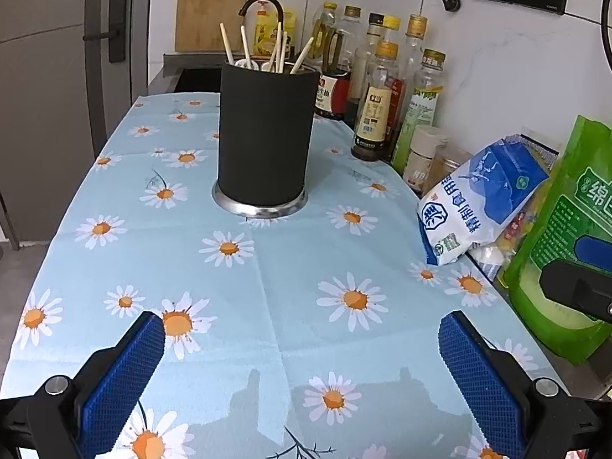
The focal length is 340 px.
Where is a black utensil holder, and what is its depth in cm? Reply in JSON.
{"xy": [267, 111], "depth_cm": 32.9}
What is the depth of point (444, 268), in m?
0.355
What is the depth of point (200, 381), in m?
0.214
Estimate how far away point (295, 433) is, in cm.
19.2
